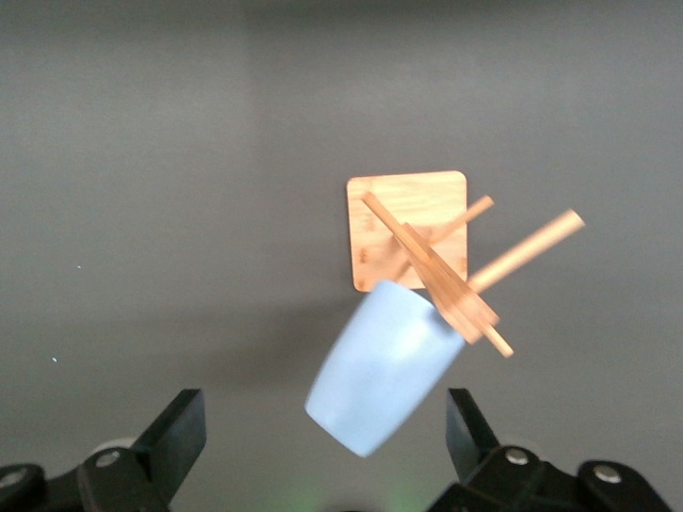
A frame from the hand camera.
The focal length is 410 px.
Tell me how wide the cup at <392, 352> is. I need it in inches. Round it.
3 inches.
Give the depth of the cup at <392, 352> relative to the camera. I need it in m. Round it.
0.27 metres.
